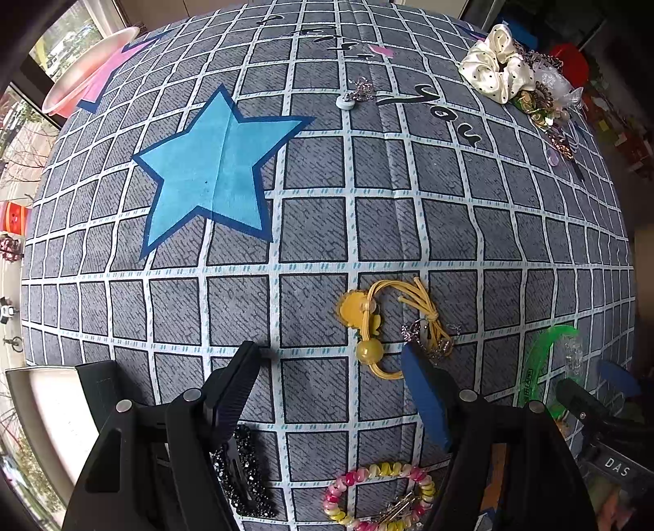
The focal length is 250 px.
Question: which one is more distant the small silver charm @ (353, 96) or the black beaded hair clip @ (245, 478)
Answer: The small silver charm.

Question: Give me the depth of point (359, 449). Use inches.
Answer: 5 in.

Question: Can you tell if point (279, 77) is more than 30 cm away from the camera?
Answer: No.

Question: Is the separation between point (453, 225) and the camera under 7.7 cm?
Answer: No.

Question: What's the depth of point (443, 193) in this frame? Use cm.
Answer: 14 cm.

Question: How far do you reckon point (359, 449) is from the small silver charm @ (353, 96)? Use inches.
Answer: 9 in.

